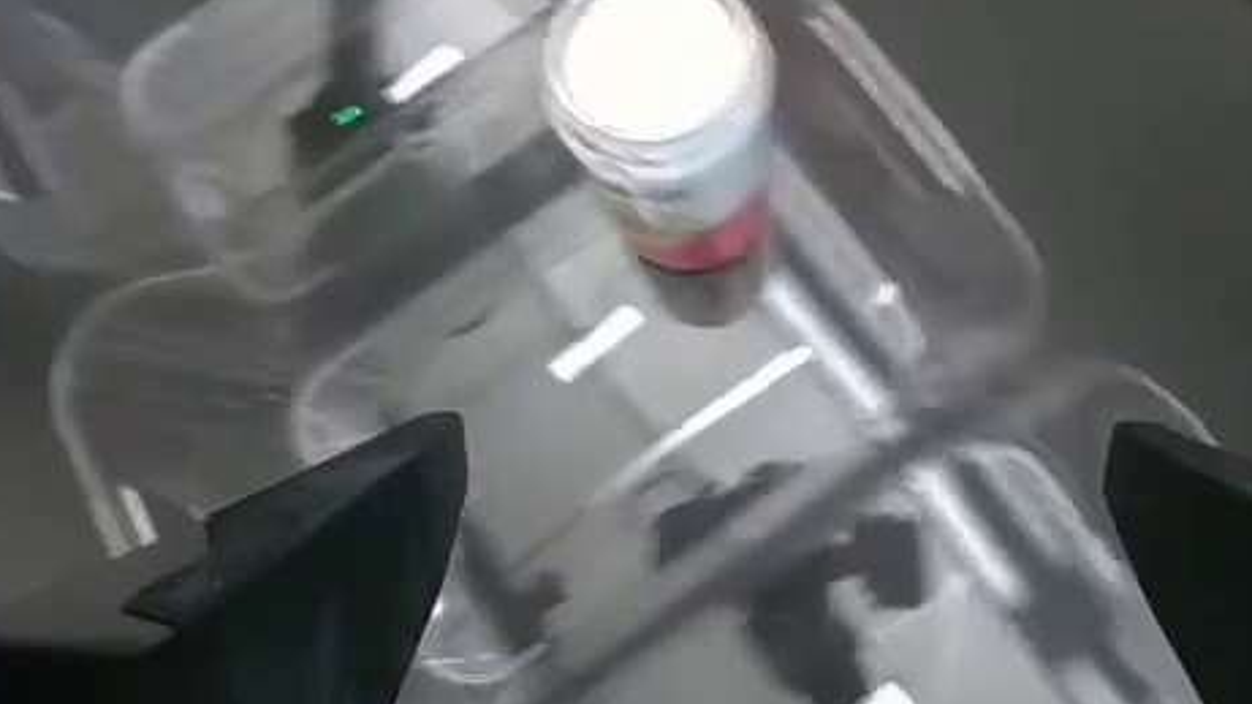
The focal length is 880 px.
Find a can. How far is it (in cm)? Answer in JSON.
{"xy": [658, 61], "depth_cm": 23.7}
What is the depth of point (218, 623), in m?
0.061
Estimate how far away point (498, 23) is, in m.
0.388
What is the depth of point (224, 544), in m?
0.070
